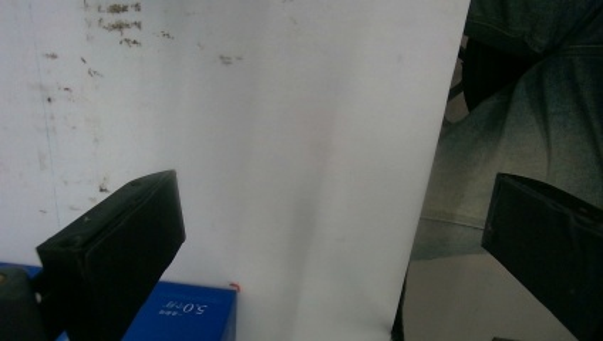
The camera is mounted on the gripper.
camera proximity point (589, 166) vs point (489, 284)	Point (589, 166).
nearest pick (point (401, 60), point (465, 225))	Point (401, 60).
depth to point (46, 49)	219 mm.
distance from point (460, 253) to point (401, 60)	269 mm.
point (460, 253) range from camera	376 mm.
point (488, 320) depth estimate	1043 mm.
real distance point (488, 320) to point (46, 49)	1306 mm.
